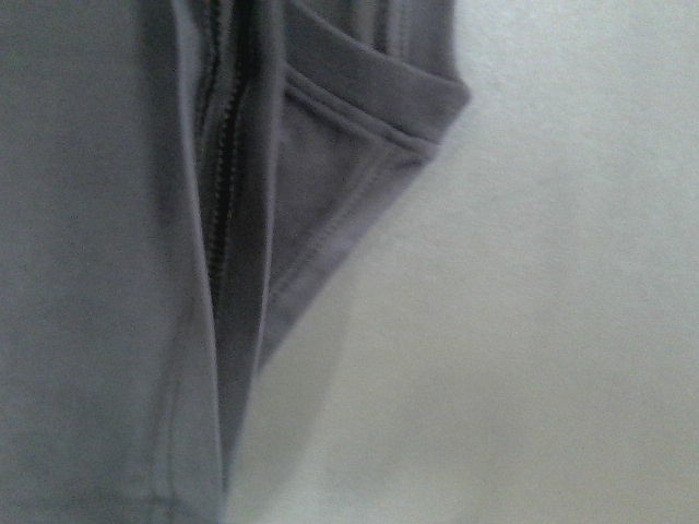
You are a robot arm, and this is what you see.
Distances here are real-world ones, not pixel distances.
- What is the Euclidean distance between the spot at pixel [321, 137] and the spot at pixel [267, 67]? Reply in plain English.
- Approximately 2.5 cm.
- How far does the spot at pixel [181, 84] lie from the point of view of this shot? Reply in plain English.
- I'd estimate 14.6 cm.
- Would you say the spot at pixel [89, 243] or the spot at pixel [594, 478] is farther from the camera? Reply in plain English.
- The more distant is the spot at pixel [594, 478].
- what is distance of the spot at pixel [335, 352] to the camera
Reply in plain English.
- 16.0 cm.
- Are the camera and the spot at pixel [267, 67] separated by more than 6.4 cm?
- Yes
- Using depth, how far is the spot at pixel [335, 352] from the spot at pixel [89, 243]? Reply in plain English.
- Around 8.1 cm.
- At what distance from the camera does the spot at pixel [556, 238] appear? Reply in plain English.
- The camera is 16.6 cm from the spot at pixel [556, 238].
